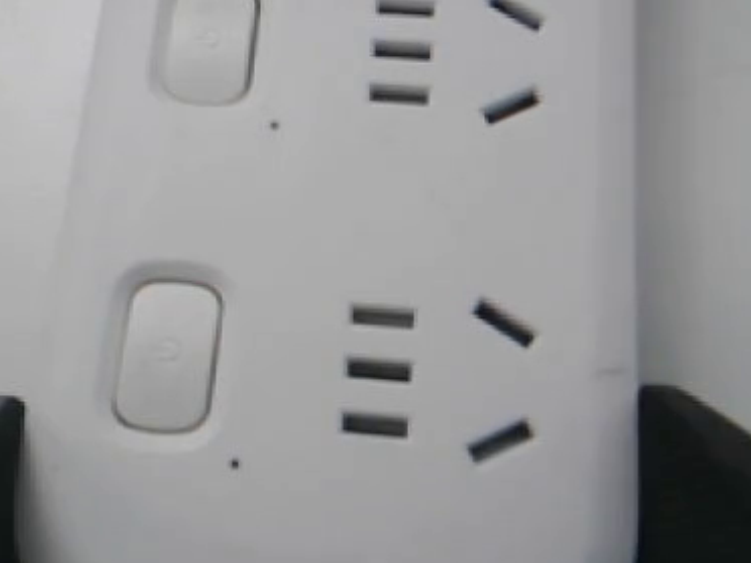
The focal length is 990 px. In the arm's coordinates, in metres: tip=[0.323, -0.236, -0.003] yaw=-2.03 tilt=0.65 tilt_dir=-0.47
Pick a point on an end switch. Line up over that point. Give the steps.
End switch: at (170, 352)
Going straight down, the gripper lands at: (328, 508)
Offset right in the image ≈ -0.017 m
Offset up in the image ≈ 0.015 m
Image right, in the arm's axes = (cos(yaw), sin(yaw)) = (cos(-2.03), sin(-2.03)) = (-0.443, -0.896)
Image up, in the arm's axes = (-sin(yaw), cos(yaw)) = (0.896, -0.443)
Move = offset right × image right + offset up × image up = -0.017 × (-0.443, -0.896) + 0.015 × (0.896, -0.443) = (0.021, 0.009) m
Target = tip + move = (0.323, -0.236) + (0.021, 0.009) = (0.344, -0.227) m
Distance to move = √(0.021² + 0.009²) = 0.023 m
Already lined up (within 0.02 m)? 0.023 ≥ 0.02, so no
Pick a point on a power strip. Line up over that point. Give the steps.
Power strip: at (342, 204)
Going straight down, the gripper lands at: (328, 508)
Offset right in the image ≈ 0.001 m
Offset up in the image ≈ 0.032 m
Image right, in the arm's axes = (cos(yaw), sin(yaw)) = (cos(-2.03), sin(-2.03)) = (-0.443, -0.896)
Image up, in the arm's axes = (-sin(yaw), cos(yaw)) = (0.896, -0.443)
Move = offset right × image right + offset up × image up = 0.001 × (-0.443, -0.896) + 0.032 × (0.896, -0.443) = (0.028, -0.015) m
Target = tip + move = (0.323, -0.236) + (0.028, -0.015) = (0.351, -0.251) m
Distance to move = √(0.028² + (-0.015)²) = 0.032 m
Already lined up (within 0.02 m)? 0.032 ≥ 0.02, so no
